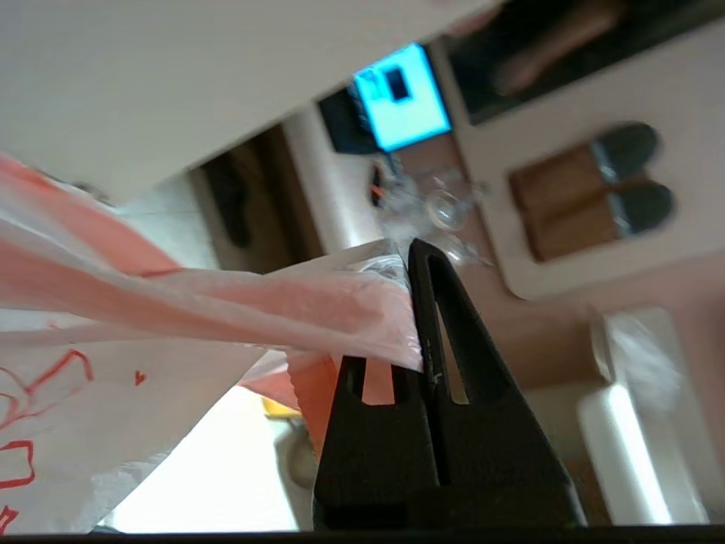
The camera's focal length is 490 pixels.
What's the z-distance of the spot at pixel column 247, row 494 from the camera (inches)?
Answer:
~41.2 in
Is the spot at pixel column 439, row 194 less than 110 in from the camera?
Answer:
yep
At what distance from the camera does the spot at pixel column 638, row 273 appear (inches)?
Answer:
~42.6 in
Depth reading at the spot at pixel column 258, row 504 (inches)?
Answer:
~42.9 in
How far back from the lens is the spot at pixel column 223, row 42 (inches)?
Answer:
~25.2 in
Please report the distance between the lens and the spot at pixel column 532, row 208. Measure in inches.
Answer:
~44.7 in
